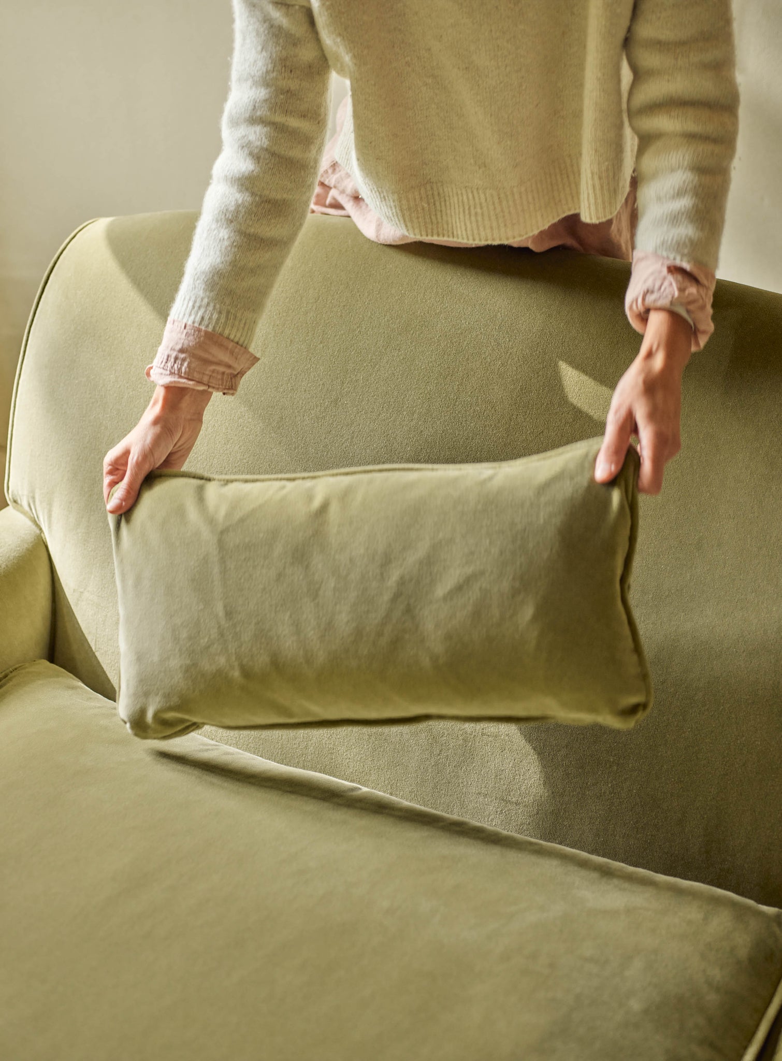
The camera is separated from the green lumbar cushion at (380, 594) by 120 cm.
